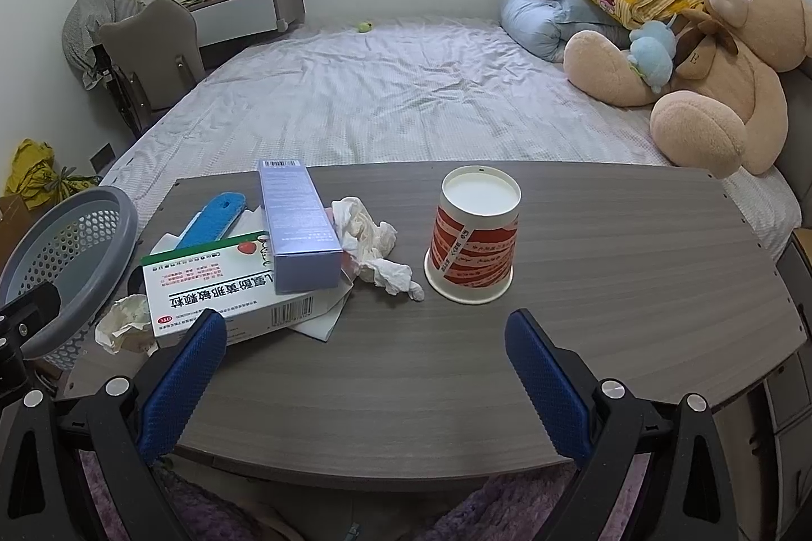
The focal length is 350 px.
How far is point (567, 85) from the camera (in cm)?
79.5
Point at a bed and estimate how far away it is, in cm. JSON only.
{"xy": [391, 95], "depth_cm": 76.2}
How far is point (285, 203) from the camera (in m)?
0.254
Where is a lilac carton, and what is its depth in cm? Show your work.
Pixel: (297, 230)
Edges: (268, 228), (330, 219)
Apparent size = √((330 - 268)² + (228 - 219)²) = 63 px
True size ≈ 4.4 cm
Depth = focal length · true size / apparent size = 350 · 4.4 / 63 = 24.4 cm
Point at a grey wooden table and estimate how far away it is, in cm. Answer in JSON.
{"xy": [616, 291], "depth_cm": 23.0}
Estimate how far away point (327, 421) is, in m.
0.193
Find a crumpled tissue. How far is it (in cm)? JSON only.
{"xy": [372, 249], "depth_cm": 27.2}
